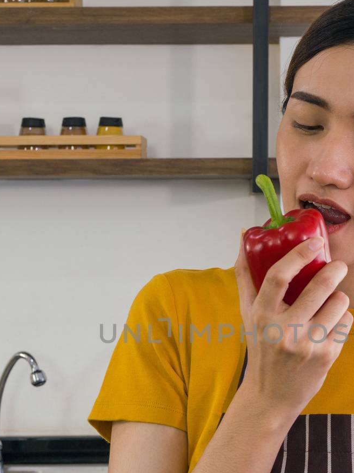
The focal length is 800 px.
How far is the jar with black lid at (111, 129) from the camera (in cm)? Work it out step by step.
Edges: (109, 117), (109, 150)
True size: about 8.7 cm
Size in the image = 150 - 117 = 33 px
Distance = focal length * true size / size in the image = 800 * 8.7 / 33 = 210.9 cm
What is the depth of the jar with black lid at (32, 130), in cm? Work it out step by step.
Edges: (32, 117), (32, 151)
True size: about 8.8 cm
Size in the image = 151 - 117 = 34 px
Distance = focal length * true size / size in the image = 800 * 8.8 / 34 = 207.1 cm
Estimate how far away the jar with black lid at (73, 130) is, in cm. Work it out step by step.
Edges: (73, 116), (73, 150)
True size: about 8.8 cm
Size in the image = 150 - 116 = 34 px
Distance = focal length * true size / size in the image = 800 * 8.8 / 34 = 207.1 cm
